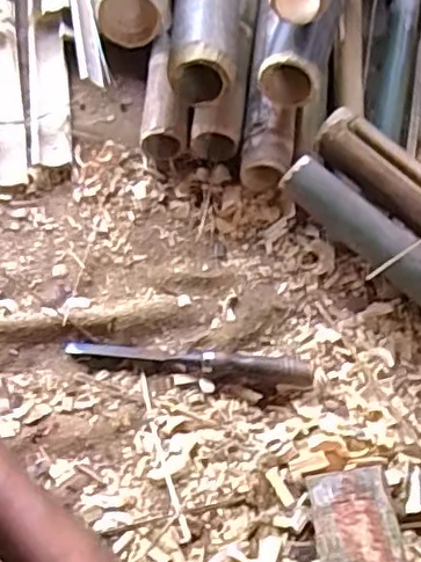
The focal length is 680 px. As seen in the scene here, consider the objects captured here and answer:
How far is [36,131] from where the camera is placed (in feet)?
2.49

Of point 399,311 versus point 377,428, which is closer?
point 377,428

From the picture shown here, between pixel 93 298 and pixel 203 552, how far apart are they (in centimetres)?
27.4

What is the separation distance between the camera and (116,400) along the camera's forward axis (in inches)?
25.70

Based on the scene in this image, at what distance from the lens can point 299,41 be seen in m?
0.72

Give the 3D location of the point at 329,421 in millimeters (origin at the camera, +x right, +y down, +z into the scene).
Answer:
(115, 138, 663)

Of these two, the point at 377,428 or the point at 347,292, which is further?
the point at 347,292

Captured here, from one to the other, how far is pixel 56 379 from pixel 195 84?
33.0 centimetres

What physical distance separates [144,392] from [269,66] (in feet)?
1.16

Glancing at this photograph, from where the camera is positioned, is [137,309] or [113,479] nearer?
[113,479]

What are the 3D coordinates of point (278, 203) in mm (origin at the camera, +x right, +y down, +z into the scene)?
(73, -83, 760)

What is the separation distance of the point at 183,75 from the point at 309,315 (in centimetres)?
27.5

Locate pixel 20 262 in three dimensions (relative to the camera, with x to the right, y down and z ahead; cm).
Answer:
(-20.3, -1.8, 70.6)

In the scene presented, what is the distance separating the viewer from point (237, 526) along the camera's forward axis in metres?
0.61

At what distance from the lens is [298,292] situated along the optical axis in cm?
73.0

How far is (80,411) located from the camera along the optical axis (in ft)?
2.11

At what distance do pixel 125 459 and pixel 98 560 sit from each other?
12.05 inches

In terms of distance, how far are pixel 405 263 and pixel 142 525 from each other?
1.160 feet

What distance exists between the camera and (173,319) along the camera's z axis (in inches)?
27.39

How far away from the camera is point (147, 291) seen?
710 millimetres

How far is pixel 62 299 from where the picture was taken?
694 millimetres
